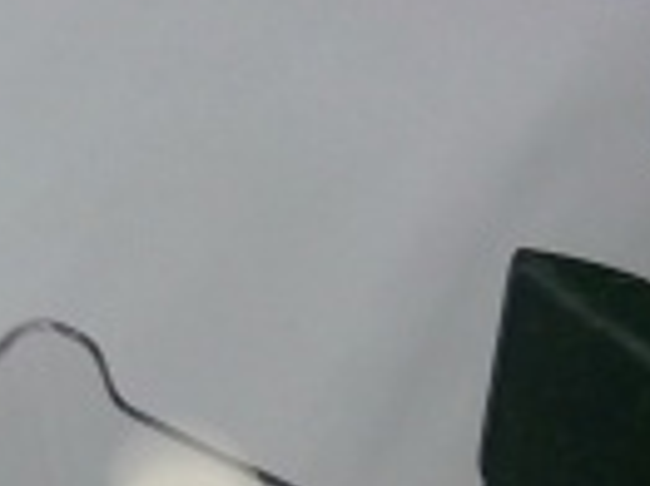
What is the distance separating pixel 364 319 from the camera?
0.325 meters

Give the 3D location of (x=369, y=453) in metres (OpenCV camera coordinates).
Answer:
(0.011, 0.057, 0.292)

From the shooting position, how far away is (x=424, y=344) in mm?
320

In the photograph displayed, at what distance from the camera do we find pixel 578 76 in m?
0.408

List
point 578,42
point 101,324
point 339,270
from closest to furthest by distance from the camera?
point 101,324, point 339,270, point 578,42

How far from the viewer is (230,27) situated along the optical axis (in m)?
0.416

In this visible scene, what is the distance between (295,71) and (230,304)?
11.1 centimetres

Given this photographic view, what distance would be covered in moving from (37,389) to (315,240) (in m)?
0.167

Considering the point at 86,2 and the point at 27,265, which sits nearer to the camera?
the point at 27,265

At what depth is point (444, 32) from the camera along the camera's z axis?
1.380ft

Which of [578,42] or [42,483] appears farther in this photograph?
[578,42]

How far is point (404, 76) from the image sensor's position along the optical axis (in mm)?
402

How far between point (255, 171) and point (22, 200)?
0.254ft

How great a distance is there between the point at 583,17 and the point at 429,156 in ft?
0.316

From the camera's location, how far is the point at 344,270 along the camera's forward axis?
1.107 ft

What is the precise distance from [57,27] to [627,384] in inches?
13.98

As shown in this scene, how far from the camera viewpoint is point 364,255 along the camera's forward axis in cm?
34.2

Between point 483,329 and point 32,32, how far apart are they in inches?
8.06

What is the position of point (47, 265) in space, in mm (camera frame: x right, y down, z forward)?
(-86, 6, 328)

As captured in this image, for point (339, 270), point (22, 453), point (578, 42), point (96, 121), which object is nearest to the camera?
point (22, 453)

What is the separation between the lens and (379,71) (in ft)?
1.325

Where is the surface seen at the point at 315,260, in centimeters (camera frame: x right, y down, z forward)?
(-0.4, 0.6, 34.0)

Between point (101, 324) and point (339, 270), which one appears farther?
point (339, 270)
